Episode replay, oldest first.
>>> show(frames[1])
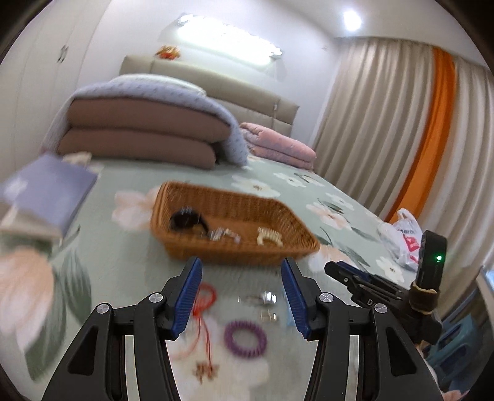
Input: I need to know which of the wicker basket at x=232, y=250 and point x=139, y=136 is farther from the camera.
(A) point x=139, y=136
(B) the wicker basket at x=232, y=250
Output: A
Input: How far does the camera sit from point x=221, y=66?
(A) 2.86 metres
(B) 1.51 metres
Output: B
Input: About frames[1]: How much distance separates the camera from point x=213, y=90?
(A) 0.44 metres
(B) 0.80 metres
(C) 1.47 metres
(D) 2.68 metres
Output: C
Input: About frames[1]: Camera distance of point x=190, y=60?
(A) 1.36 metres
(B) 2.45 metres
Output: A
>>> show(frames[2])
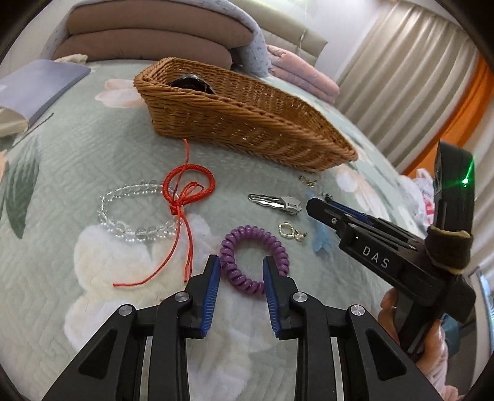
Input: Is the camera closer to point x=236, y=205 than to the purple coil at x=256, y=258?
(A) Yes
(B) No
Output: B
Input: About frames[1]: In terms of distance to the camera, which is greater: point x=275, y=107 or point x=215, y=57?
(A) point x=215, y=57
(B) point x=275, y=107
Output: B
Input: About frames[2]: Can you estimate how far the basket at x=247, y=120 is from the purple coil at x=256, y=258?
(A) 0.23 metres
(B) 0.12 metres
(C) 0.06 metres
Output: B
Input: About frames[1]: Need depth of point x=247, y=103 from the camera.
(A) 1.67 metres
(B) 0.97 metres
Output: A
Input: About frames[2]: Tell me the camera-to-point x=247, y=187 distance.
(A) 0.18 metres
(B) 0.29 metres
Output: A
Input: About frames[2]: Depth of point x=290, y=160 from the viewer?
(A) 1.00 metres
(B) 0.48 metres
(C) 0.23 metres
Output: C
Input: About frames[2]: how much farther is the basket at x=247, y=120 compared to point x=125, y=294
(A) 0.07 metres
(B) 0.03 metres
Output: A
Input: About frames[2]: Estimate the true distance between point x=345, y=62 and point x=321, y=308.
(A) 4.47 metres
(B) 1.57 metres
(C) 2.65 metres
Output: C
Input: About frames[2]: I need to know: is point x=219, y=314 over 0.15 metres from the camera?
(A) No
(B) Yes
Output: A
